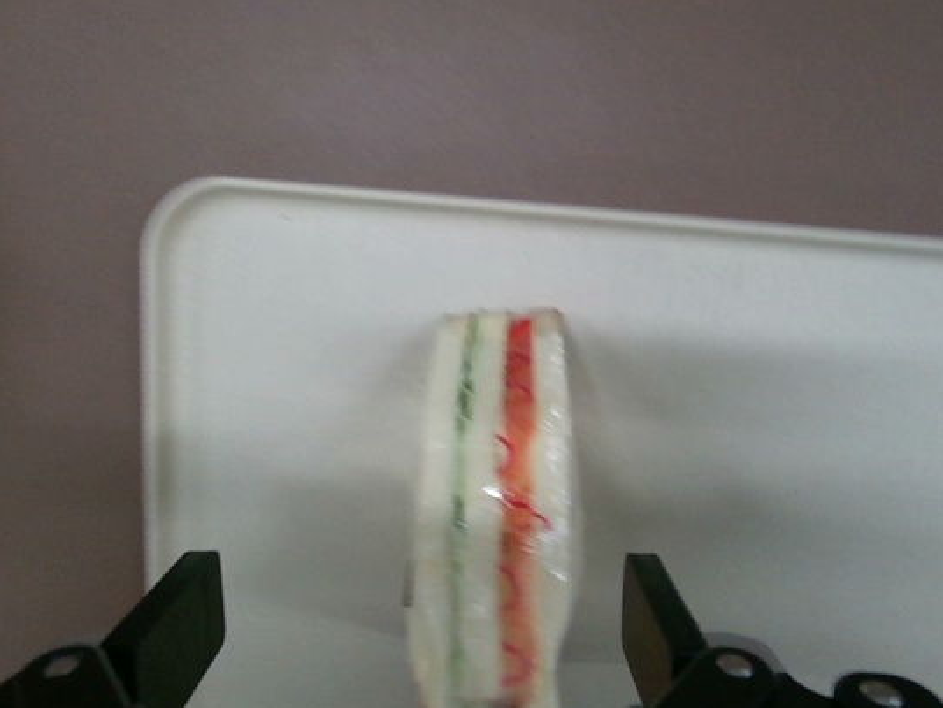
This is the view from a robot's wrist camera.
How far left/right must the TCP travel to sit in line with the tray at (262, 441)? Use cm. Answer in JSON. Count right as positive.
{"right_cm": -7.9}
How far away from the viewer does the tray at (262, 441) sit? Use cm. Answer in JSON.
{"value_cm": 28.7}
